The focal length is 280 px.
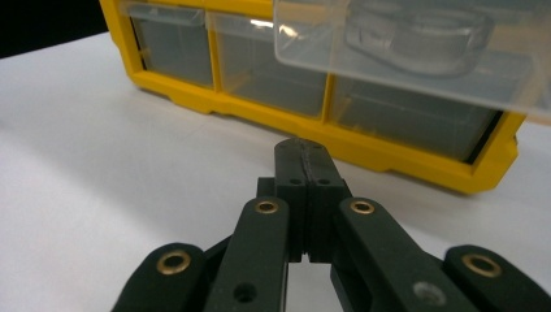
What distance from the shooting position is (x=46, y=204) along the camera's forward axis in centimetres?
20.8

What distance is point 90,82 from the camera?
373 mm

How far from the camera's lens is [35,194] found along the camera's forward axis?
0.706ft

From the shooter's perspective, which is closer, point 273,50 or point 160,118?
point 273,50

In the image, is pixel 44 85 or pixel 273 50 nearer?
pixel 273 50

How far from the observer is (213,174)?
236 millimetres

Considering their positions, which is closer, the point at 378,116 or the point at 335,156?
the point at 378,116

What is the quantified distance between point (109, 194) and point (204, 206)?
0.249 feet

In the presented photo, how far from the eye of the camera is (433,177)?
21.5 centimetres

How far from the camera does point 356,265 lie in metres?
0.066

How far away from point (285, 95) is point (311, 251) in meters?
0.192

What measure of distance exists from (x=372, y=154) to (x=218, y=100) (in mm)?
159

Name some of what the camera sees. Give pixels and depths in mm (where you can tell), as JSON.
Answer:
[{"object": "white worktop", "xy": [98, 169], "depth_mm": 239}, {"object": "clear drawer", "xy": [415, 50]}, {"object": "yellow drawer cabinet", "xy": [390, 152], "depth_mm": 223}]

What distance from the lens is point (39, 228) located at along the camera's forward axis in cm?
19.1

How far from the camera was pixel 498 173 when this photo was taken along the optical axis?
191 millimetres

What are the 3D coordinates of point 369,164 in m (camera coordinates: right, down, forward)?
(0.080, 0.006, 0.237)

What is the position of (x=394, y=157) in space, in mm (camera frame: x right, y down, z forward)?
(95, 1, 222)

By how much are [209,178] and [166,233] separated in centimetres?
5.8
